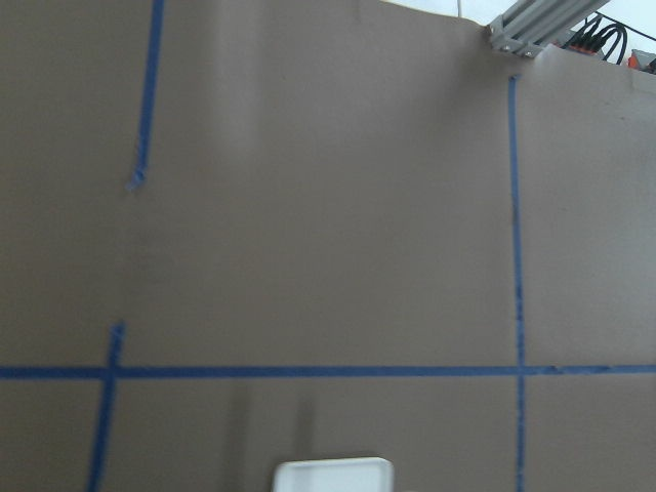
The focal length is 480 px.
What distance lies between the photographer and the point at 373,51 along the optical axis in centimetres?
50.8

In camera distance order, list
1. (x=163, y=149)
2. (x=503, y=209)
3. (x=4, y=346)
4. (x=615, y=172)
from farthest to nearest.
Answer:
(x=615, y=172) > (x=503, y=209) > (x=163, y=149) > (x=4, y=346)

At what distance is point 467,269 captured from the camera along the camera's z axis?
1.668ft

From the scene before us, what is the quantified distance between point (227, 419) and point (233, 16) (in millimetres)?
370

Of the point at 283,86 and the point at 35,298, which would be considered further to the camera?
the point at 283,86

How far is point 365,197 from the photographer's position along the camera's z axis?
0.477 meters

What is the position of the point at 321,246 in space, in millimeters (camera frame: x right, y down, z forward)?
(-7, -2, 452)

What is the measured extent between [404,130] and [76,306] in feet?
1.155

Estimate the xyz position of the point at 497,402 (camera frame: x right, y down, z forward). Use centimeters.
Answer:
(17.6, 16.0, 49.7)

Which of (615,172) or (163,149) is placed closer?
(163,149)

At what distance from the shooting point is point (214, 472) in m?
0.389

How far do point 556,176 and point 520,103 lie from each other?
99 mm

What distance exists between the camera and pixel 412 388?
46.4 centimetres

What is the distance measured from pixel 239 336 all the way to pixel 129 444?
4.59 inches

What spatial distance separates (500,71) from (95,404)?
1.793 ft

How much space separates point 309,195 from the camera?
456mm

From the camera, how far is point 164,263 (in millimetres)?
399

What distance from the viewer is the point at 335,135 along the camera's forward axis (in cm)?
47.6

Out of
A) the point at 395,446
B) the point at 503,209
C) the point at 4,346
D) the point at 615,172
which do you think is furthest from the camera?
the point at 615,172

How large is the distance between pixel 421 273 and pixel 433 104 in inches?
7.45

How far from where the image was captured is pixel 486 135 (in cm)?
54.6

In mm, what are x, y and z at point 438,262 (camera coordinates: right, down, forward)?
(114, 15, 496)
